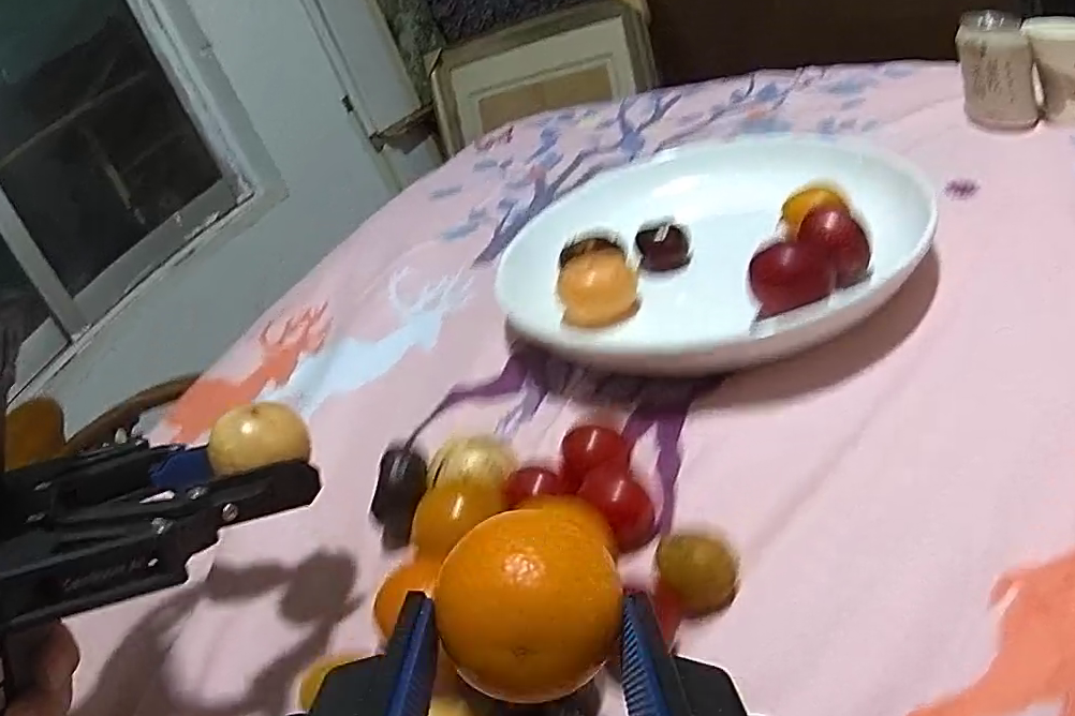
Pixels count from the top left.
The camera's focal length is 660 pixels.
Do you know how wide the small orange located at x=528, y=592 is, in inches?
I'd put it at 1.2 inches.
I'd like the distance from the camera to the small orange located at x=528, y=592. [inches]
Maybe 4.1 inches.
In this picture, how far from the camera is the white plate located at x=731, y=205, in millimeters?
It's roughly 413 millimeters from the lens.
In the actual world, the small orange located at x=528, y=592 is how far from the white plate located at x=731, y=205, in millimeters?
roughly 385 millimeters
